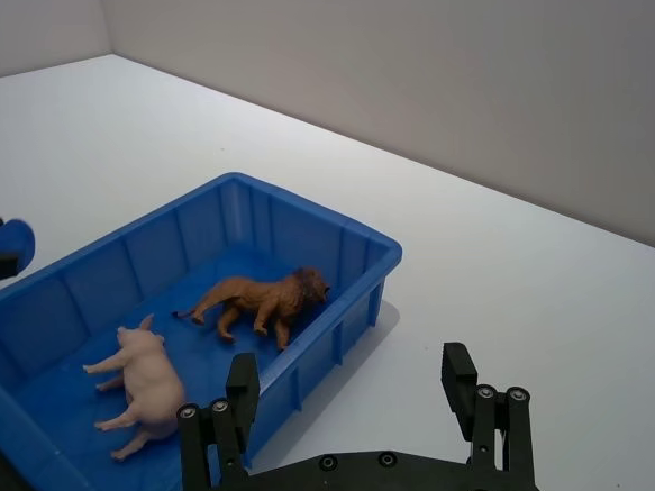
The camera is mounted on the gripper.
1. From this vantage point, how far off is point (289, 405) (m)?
about 0.283 metres
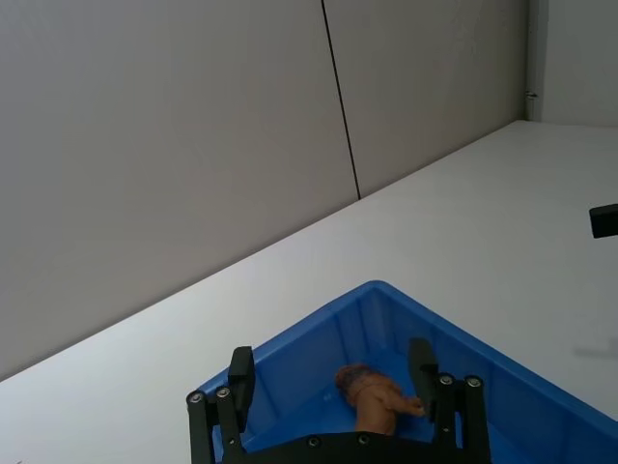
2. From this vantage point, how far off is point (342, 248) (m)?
about 0.509 metres
